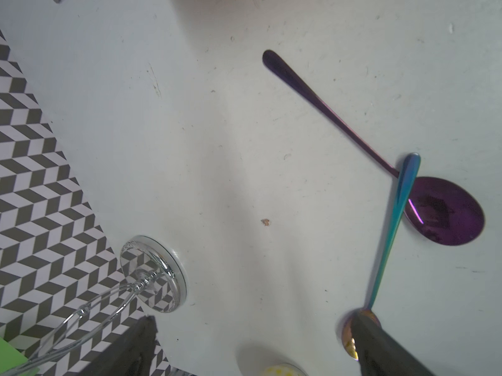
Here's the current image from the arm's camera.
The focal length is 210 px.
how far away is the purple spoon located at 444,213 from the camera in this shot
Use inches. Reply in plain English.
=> Estimated at 6.3 inches.
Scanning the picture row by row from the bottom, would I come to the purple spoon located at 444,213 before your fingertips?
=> No.
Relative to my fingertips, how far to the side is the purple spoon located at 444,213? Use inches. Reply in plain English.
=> 6.0 inches right, roughly.
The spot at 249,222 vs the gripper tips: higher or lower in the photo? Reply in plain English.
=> The spot at 249,222 is higher in the photo.
